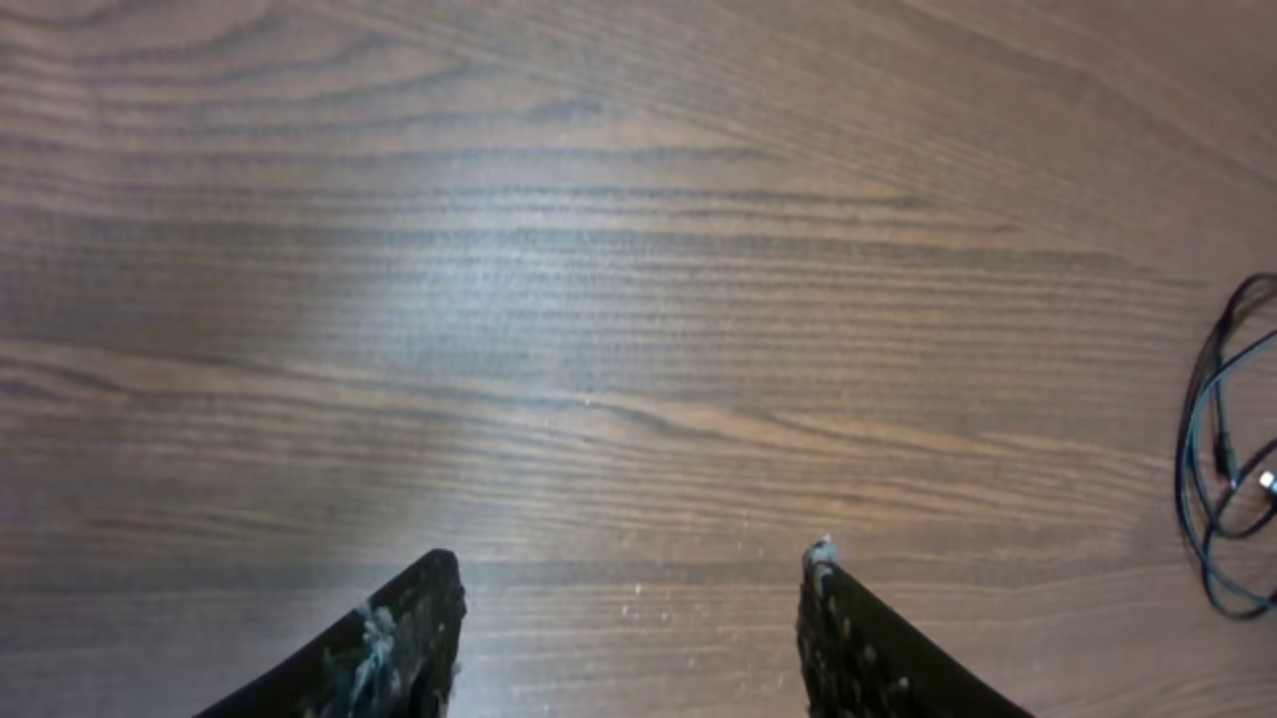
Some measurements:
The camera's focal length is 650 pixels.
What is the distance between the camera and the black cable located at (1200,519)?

Approx. 457 mm.

